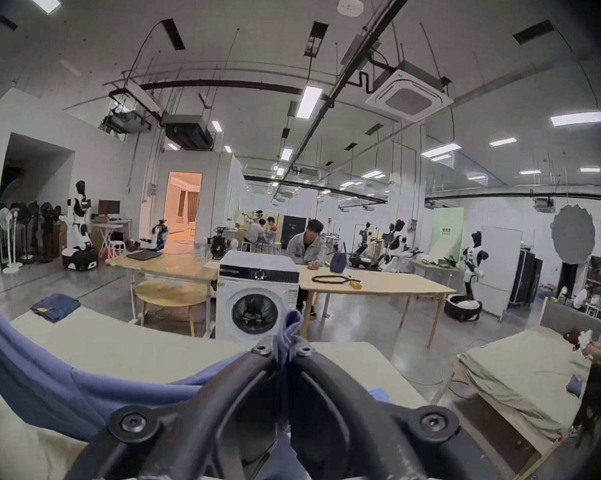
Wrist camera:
Q1. Please tell me the depth of pixel (307, 316) as seen from the camera. I need it in metres. Answer in a sentence.
A1. From the look of it, pixel (307, 316) is 1.61 m from the camera.

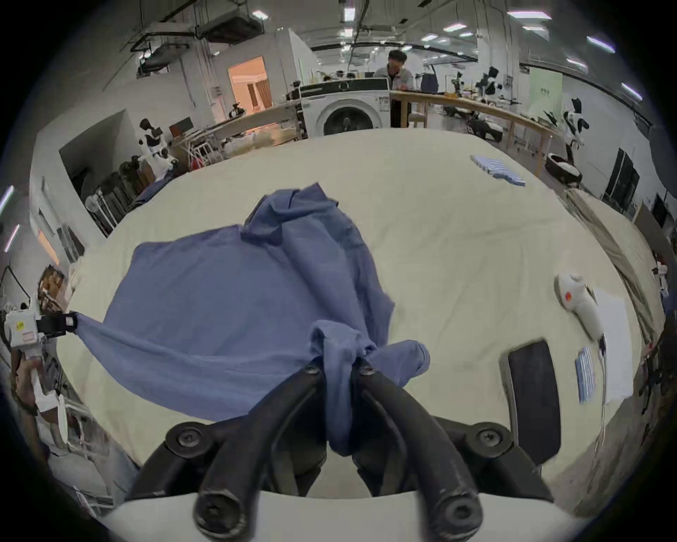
Q2. Please tell me the depth of pixel (415, 175) as seen from the camera. I need it in metres. Answer in a sentence.
A2. From the look of it, pixel (415, 175) is 0.43 m from the camera.

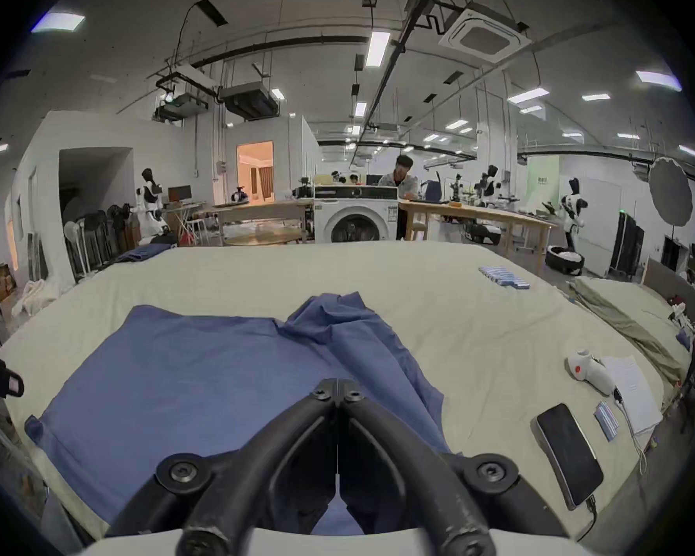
Q3. Please tell me the depth of pixel (324, 285) as seen from the camera. I need it in metres. Answer in a sentence.
A3. From the look of it, pixel (324, 285) is 0.59 m from the camera.

